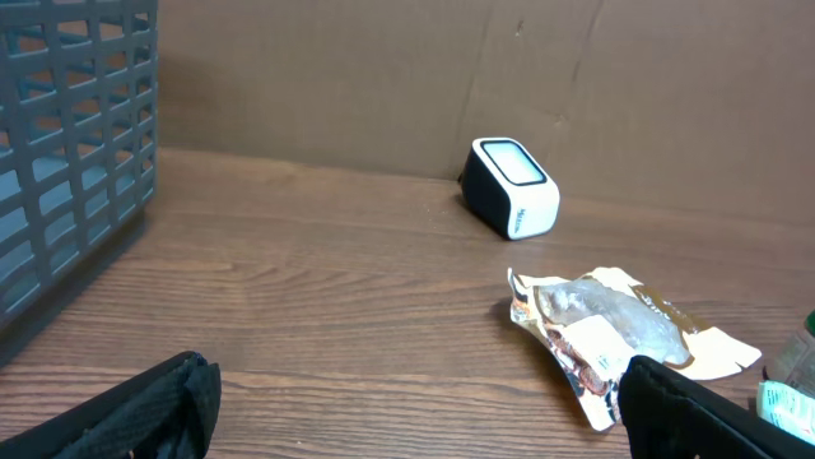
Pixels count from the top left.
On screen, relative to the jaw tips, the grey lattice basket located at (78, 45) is higher.
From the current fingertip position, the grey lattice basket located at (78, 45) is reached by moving 20.3 centimetres to the left, 6.4 centimetres up and 20.5 centimetres forward.
